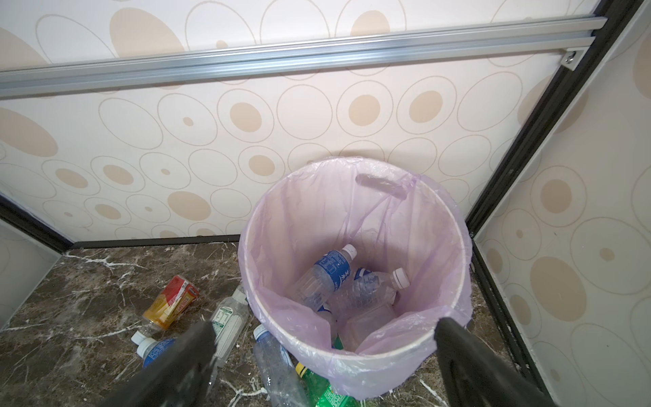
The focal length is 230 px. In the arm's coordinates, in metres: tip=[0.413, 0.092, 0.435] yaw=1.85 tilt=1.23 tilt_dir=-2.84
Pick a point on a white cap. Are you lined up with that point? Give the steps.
White cap: at (398, 273)
Spot straight below the gripper: (336, 388)
Offset right in the image ~ 0.121 m
Offset up in the image ~ 0.178 m
Image right, in the arm's axes = (cos(yaw), sin(yaw)) = (cos(1.85), sin(1.85)) = (-0.276, 0.961)
Image up, in the arm's axes = (-sin(yaw), cos(yaw)) = (-0.961, -0.276)
Move = offset right * image right + offset up * image up = 0.121 * (-0.276, 0.961) + 0.178 * (-0.961, -0.276) = (-0.204, 0.067) m
New position = tip + move = (0.413, 0.092) + (-0.204, 0.067) = (0.209, 0.159) m
Distance to move = sqrt((-0.204)**2 + 0.067**2) = 0.215 m
Lined up (within 0.02 m)? 0.215 >= 0.02, so no
